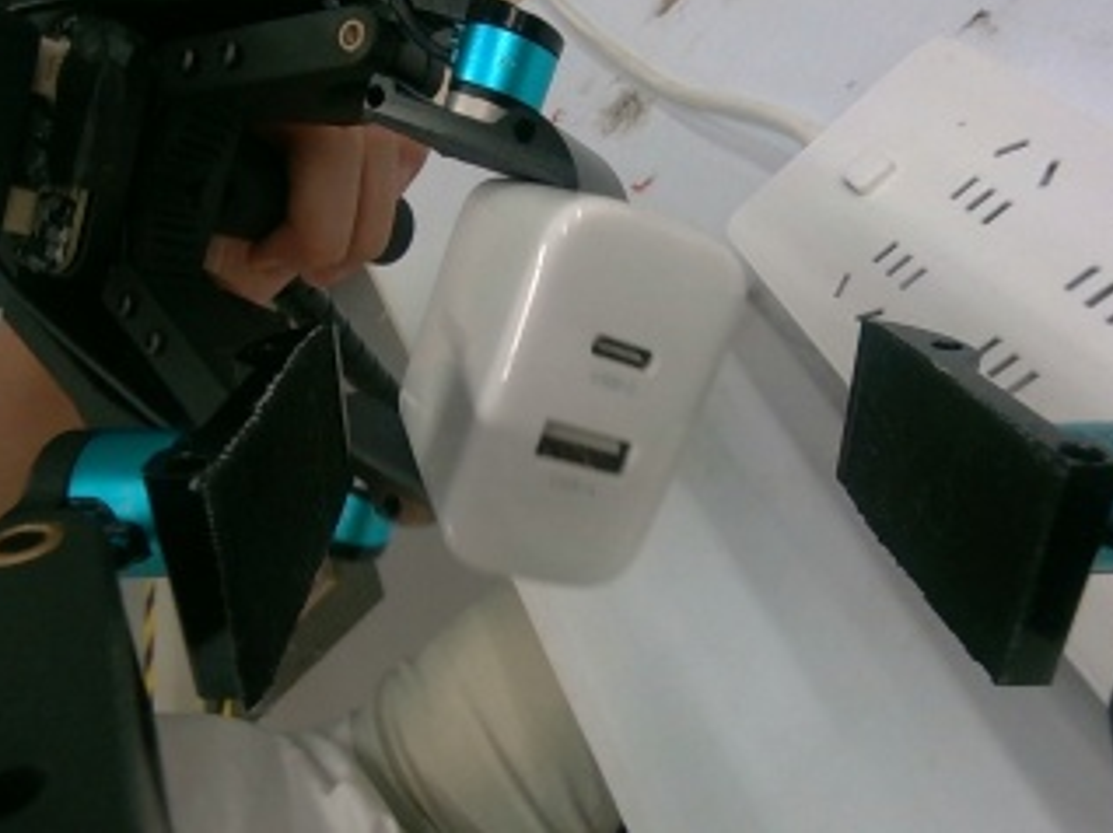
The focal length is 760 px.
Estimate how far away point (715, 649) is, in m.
0.23
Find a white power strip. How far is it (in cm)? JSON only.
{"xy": [974, 218], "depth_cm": 19.8}
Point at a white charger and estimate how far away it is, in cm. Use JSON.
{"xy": [589, 295], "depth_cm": 8.6}
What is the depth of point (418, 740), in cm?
45.1
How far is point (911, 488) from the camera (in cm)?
9.6
